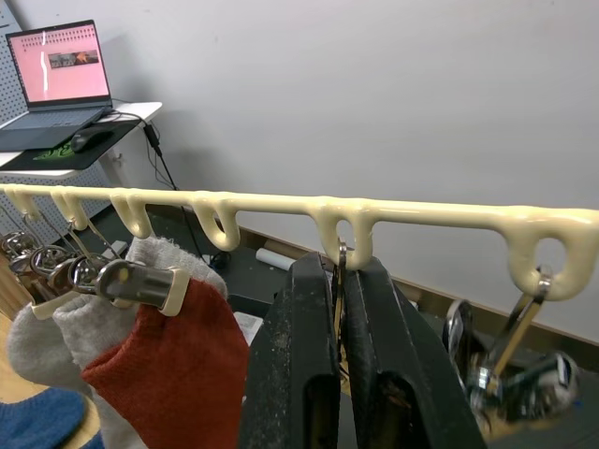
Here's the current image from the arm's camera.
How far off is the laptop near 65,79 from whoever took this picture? 106.0 centimetres
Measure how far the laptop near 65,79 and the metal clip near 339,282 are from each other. 127.9 centimetres
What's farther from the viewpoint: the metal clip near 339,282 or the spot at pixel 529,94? the spot at pixel 529,94
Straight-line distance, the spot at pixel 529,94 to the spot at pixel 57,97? 123.1 centimetres
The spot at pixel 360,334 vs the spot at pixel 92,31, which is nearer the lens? the spot at pixel 360,334
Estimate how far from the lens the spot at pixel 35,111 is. 110.5 centimetres
